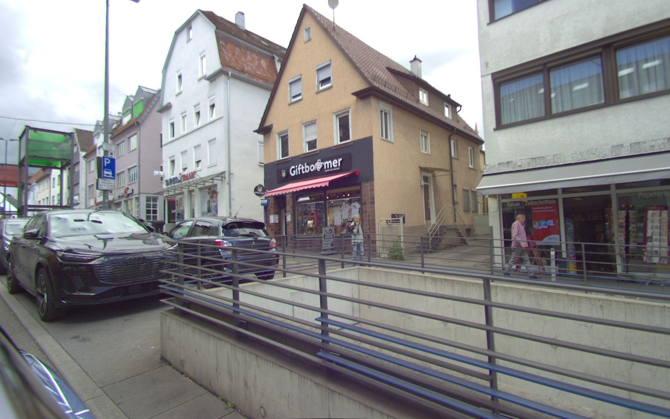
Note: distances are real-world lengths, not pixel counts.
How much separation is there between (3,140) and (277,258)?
35142 millimetres

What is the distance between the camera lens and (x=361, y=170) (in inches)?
573

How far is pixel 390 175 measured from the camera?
1502 cm

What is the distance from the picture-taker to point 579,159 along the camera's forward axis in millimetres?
8825

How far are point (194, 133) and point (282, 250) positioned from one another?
74.1 feet

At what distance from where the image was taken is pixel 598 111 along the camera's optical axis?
30.6 ft

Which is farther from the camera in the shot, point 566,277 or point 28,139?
point 28,139

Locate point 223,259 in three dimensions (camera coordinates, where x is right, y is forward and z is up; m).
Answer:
(-2.09, 6.85, -0.98)

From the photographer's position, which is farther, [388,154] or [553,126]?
[388,154]

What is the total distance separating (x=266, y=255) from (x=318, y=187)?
247 inches

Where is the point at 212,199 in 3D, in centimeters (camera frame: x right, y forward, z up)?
(-776, 2307, 56)

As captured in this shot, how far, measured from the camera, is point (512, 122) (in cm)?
1114

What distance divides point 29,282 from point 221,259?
9.76ft

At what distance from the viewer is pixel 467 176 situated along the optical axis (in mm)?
21550

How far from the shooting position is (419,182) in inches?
667

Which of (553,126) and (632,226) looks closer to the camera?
(632,226)

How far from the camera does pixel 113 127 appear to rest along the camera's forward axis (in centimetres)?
4004

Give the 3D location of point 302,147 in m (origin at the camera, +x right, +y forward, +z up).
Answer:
(-1.37, 17.09, 2.92)

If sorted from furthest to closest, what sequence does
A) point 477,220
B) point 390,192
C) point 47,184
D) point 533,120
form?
1. point 47,184
2. point 477,220
3. point 390,192
4. point 533,120

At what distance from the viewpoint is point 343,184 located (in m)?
15.2

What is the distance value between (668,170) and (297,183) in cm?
1303

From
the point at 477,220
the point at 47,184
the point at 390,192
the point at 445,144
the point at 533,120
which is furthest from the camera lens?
the point at 47,184

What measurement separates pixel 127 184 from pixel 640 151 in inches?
1455
